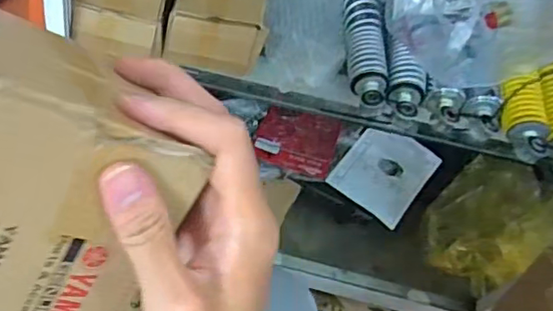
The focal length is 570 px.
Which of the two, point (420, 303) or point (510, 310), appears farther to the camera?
point (420, 303)

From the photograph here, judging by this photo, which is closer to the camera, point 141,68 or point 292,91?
point 141,68

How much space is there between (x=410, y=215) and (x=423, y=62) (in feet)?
1.370

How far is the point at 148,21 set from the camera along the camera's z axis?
2.002 ft

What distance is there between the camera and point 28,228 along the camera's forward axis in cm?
20.9

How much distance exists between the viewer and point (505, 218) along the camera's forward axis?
1.051m

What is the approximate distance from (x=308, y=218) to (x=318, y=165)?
0.474ft

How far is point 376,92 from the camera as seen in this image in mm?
696

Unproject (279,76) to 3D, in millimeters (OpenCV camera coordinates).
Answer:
(-1, -94, 696)

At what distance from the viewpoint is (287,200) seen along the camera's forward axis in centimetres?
101.4

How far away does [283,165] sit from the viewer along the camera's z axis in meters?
0.996

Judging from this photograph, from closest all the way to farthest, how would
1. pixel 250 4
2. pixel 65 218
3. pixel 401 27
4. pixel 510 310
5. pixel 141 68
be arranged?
pixel 65 218
pixel 141 68
pixel 250 4
pixel 401 27
pixel 510 310

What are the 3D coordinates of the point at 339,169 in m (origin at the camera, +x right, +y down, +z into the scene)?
(0.104, 0.026, 1.075)

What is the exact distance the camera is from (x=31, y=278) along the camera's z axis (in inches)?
8.82

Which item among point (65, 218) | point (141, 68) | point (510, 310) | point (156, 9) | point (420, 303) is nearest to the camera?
point (65, 218)

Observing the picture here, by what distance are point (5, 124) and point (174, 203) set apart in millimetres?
86

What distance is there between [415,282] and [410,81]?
0.490 metres

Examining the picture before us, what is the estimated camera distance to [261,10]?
0.661m

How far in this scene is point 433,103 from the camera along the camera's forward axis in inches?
28.48

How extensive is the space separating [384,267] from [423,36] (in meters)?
0.510

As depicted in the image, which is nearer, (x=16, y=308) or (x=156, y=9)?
(x=16, y=308)

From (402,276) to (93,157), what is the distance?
95.8 centimetres

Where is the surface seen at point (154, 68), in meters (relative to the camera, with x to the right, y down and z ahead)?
(-0.056, -0.040, 0.255)
